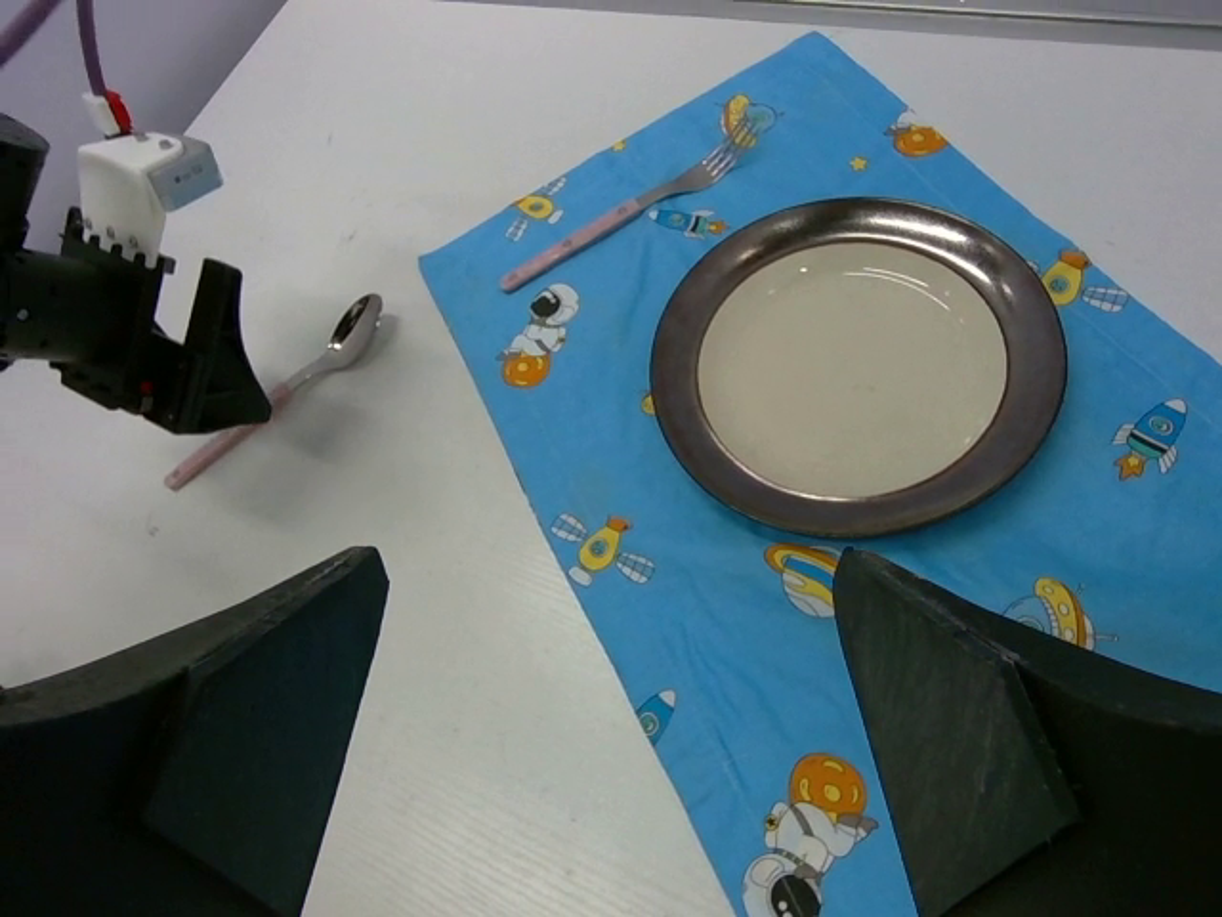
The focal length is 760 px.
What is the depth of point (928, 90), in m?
0.525
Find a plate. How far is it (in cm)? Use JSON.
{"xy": [860, 362], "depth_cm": 43.7}
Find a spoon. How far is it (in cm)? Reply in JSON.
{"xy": [350, 342], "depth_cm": 54.3}
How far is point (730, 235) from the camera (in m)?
0.474
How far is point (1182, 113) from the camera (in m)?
0.465
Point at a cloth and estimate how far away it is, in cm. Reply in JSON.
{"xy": [1096, 549], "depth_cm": 36.8}
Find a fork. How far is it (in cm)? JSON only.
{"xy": [711, 170], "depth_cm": 54.4}
